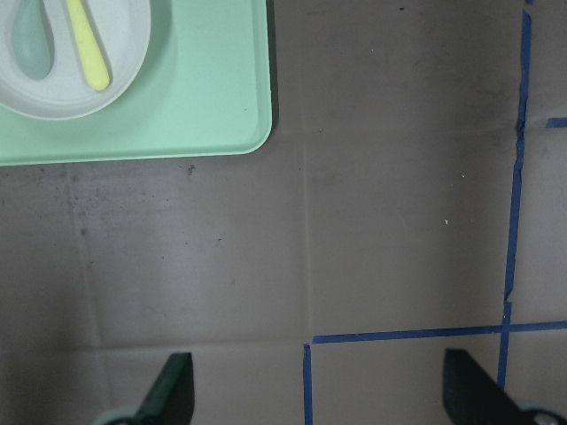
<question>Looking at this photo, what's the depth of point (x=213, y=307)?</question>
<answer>~18.6 inches</answer>
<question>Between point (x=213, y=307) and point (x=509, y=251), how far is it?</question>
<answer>~13.6 inches</answer>
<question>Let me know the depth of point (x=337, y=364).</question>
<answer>~19.4 inches</answer>
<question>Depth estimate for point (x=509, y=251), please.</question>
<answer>~18.4 inches</answer>
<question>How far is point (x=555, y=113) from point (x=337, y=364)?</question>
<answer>~14.5 inches</answer>
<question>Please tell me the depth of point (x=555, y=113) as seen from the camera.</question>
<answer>~17.0 inches</answer>
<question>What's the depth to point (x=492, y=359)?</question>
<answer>~19.6 inches</answer>
